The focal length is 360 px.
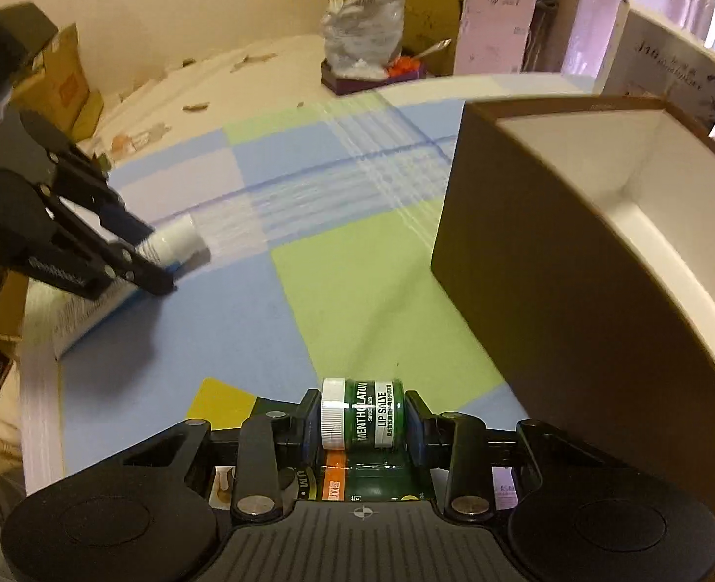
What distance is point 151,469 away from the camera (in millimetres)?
59

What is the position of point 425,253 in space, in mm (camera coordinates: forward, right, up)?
(224, 42, 23)

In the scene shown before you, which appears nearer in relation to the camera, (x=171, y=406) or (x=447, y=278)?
(x=171, y=406)

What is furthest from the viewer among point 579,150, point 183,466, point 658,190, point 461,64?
point 461,64

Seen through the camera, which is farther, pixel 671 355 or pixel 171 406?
pixel 171 406

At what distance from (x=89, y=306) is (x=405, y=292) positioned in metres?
0.20

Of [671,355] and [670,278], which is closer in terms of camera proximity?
[671,355]

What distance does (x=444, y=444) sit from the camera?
9.0 cm

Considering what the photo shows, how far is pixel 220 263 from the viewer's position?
21.8cm

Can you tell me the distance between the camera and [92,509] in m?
0.04

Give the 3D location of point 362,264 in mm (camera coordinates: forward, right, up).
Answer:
(219, 3, 16)

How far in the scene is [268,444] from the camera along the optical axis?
0.250 ft

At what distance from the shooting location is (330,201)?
252 mm

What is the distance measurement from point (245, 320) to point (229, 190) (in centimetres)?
11.9

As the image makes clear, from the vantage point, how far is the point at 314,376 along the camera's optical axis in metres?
0.18

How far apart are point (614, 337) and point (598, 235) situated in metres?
0.04

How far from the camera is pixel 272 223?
0.24 metres

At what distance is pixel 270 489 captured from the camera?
2.35 inches

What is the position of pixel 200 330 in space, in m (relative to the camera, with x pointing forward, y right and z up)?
(0.191, -0.088, -0.021)

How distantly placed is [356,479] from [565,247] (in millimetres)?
108

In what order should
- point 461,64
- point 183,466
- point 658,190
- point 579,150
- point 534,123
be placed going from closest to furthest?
point 183,466
point 534,123
point 579,150
point 658,190
point 461,64

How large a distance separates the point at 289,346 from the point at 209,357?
0.04m

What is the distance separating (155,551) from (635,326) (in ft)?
0.45
